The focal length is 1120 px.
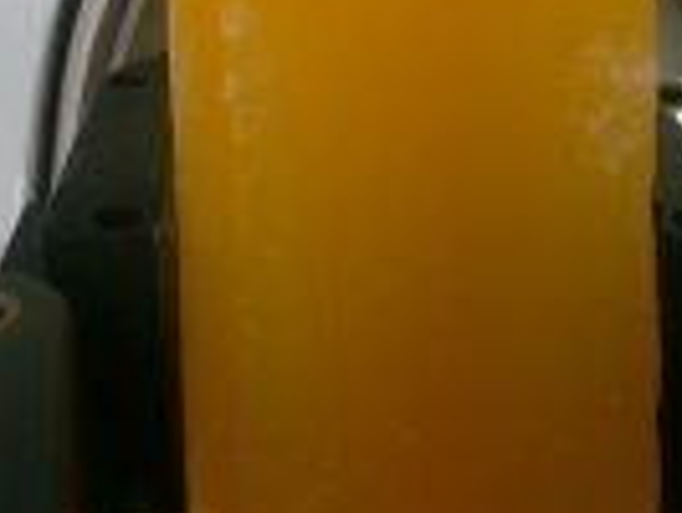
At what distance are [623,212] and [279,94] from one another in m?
0.025

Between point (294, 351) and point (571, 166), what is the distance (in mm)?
22

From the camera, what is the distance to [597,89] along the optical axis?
75 mm

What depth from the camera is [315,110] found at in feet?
0.240

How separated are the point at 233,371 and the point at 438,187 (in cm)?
1.9

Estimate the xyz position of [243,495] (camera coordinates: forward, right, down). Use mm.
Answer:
(77, -7, 16)

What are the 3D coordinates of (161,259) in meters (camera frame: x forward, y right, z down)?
(0.081, -0.013, 0.000)

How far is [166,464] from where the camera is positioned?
0.085m

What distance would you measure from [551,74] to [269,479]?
33 mm

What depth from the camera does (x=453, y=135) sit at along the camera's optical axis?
0.242 feet

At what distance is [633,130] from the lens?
7.7cm

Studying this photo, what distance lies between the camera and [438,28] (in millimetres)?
73

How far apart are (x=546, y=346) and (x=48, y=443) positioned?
0.033 m

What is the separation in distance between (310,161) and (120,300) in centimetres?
1.9

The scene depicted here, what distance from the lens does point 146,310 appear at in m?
0.082

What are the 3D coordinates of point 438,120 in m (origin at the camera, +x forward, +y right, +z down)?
(0.074, 0.006, -0.009)

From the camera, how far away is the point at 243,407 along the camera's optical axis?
76 mm

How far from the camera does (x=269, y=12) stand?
0.072m
